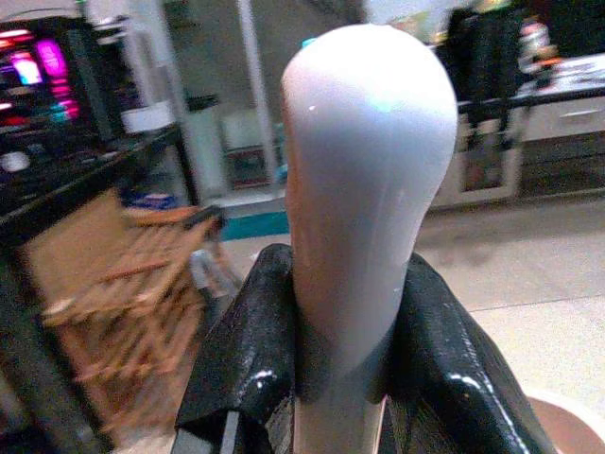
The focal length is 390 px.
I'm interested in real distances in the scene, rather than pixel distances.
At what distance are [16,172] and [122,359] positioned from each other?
56.0 centimetres

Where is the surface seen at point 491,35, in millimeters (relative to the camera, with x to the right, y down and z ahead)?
(478, -492, 988)

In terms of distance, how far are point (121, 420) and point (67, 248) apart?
1.502 feet

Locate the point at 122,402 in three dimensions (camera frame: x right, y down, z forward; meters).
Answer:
(-0.486, 0.467, 1.019)

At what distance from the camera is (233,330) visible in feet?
0.208

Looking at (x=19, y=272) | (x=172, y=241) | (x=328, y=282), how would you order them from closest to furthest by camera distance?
(x=328, y=282)
(x=19, y=272)
(x=172, y=241)

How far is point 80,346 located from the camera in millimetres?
885

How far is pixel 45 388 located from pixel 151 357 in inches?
8.80

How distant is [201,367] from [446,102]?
57mm

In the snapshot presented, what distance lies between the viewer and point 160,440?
3.244ft

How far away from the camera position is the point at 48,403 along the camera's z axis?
34.20 inches

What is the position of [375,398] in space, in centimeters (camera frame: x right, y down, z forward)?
(1.4, 3.4, 7.7)

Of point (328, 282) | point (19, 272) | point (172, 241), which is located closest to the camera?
point (328, 282)

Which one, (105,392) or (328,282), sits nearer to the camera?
(328,282)

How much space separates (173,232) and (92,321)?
35.4 cm

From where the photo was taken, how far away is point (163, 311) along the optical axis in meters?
1.070

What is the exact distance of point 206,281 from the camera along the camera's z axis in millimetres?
1030

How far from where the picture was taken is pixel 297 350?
73 millimetres

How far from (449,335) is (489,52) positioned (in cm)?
114.9

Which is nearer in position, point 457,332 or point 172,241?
point 457,332

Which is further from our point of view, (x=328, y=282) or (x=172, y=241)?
(x=172, y=241)

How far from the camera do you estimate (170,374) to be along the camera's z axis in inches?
35.05

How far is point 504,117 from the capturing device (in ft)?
3.404
